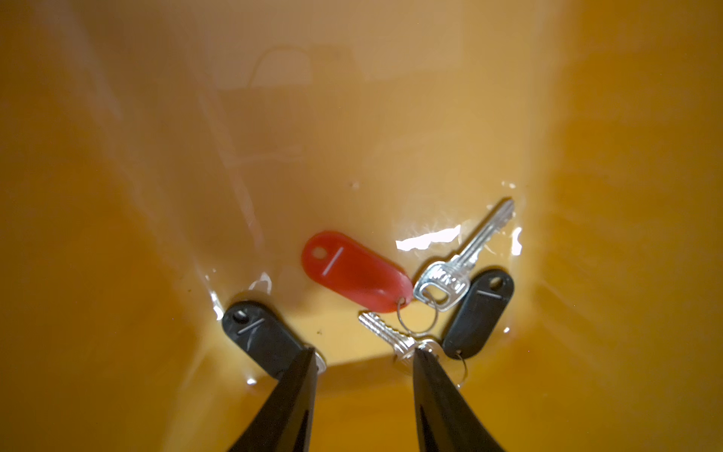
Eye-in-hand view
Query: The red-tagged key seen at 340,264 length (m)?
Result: 0.051 m
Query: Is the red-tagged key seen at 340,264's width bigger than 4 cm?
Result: no
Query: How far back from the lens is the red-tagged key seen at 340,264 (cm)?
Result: 10.1 cm
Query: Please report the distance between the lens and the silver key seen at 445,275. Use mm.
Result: 108 mm
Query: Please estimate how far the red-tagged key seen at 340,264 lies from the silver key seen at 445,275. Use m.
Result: 0.045 m
